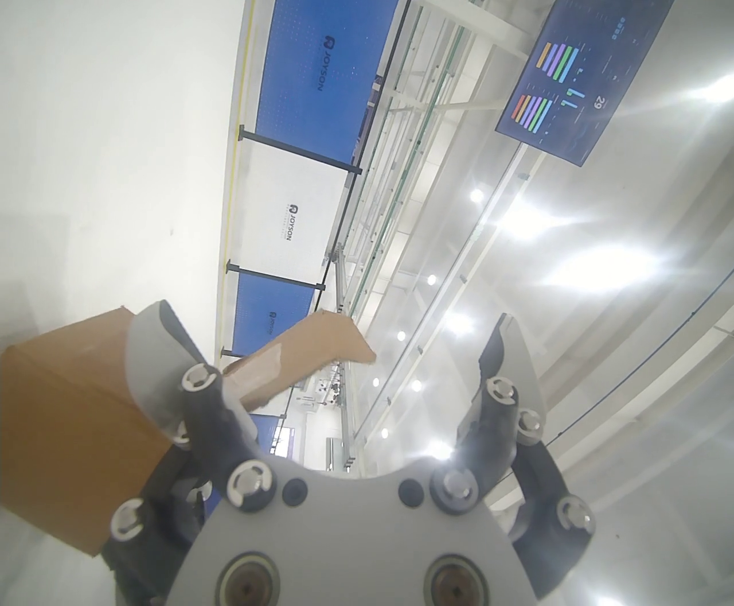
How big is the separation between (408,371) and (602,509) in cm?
387.4

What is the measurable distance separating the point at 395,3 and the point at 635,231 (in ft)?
12.633

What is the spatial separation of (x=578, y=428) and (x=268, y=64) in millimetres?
5793

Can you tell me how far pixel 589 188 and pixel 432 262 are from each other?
2.893 meters

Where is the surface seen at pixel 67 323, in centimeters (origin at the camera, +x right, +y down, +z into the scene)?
(-19.5, 1.4, 17.3)

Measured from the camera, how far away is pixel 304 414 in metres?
7.580

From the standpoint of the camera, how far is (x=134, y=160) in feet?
0.676

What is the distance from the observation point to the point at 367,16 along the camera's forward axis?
2124mm

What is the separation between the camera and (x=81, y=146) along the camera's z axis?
150 mm

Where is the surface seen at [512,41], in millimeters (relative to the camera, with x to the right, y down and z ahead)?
(1468, -2447, 2375)

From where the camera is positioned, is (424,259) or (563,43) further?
(424,259)

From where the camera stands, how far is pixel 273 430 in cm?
493.7

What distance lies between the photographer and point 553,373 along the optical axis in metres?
4.391

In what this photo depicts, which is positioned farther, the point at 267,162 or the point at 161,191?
the point at 267,162

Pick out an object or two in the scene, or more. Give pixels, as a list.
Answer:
- carton (62, 419)

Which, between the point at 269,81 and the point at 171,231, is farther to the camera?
the point at 269,81

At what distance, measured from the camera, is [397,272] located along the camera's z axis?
22.522ft

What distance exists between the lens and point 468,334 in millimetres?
5454
